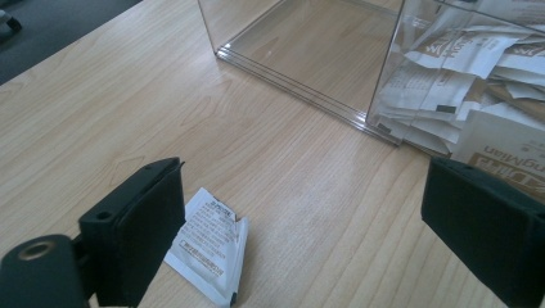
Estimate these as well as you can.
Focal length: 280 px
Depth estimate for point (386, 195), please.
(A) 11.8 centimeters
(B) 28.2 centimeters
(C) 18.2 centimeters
(C) 18.2 centimeters
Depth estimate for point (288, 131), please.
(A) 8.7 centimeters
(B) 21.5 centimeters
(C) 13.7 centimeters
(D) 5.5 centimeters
(B) 21.5 centimeters
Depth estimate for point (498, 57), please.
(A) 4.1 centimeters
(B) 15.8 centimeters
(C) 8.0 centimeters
(B) 15.8 centimeters
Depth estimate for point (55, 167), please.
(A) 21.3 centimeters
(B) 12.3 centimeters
(A) 21.3 centimeters
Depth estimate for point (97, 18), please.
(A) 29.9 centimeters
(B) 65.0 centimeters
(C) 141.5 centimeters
(C) 141.5 centimeters
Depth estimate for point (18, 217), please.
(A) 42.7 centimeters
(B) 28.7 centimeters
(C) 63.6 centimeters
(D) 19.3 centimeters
(D) 19.3 centimeters
